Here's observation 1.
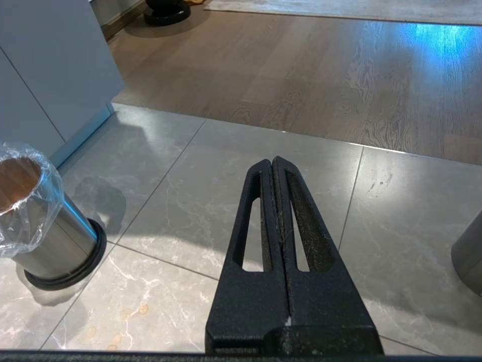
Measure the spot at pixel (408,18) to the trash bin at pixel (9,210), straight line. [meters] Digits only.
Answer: 1.888
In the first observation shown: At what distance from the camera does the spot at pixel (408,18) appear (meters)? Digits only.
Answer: 1.638
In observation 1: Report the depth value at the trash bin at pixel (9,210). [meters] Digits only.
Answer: 0.666
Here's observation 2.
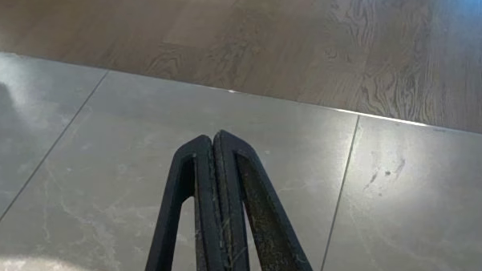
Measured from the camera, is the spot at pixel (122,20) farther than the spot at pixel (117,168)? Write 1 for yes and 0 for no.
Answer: 1
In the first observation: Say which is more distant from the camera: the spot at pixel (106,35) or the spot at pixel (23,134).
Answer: spot at pixel (106,35)
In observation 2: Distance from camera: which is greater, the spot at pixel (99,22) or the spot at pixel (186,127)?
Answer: spot at pixel (99,22)
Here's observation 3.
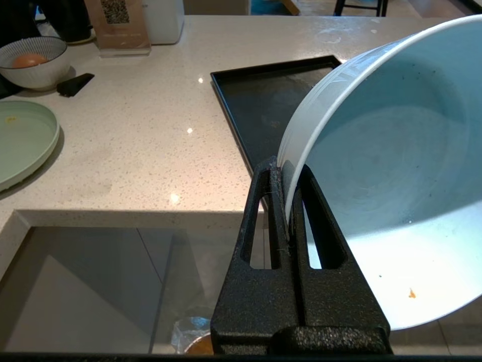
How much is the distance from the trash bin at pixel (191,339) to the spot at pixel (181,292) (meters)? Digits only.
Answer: 0.392
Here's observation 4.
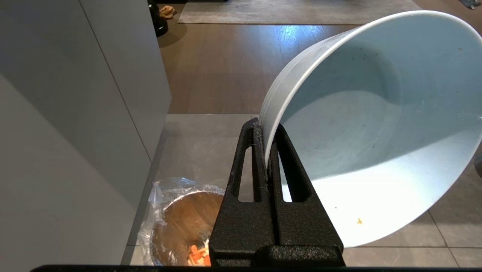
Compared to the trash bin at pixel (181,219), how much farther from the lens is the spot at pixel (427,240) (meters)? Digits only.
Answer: 0.200
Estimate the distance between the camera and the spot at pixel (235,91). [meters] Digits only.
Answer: 1.261
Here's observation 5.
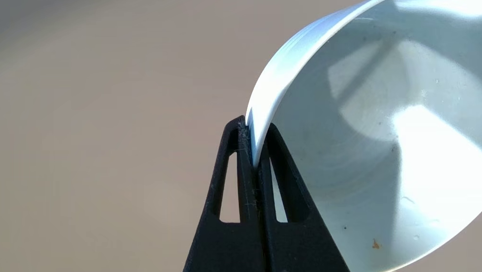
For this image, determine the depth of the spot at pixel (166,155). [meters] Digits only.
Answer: 0.284
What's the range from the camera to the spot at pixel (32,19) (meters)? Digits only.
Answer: 0.264
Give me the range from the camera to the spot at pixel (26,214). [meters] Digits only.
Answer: 0.230
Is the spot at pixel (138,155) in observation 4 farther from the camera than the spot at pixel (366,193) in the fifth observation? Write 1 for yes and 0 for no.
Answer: 1
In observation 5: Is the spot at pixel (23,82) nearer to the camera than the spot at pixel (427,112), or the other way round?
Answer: spot at pixel (427,112)
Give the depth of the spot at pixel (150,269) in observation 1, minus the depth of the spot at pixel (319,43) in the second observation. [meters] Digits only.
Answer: -0.442
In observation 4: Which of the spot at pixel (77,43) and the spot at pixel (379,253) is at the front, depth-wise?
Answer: spot at pixel (77,43)
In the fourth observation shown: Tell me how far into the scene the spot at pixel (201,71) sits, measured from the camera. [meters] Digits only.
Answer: 1.382
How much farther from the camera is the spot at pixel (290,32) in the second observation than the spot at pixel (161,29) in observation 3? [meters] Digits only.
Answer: 0.675
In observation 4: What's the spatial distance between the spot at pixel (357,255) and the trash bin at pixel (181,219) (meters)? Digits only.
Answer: 0.552
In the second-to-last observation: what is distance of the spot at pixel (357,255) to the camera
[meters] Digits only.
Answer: 0.744
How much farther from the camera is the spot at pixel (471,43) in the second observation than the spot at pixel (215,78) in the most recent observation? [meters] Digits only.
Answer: 0.985
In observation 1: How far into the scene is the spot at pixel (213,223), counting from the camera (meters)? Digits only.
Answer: 0.943
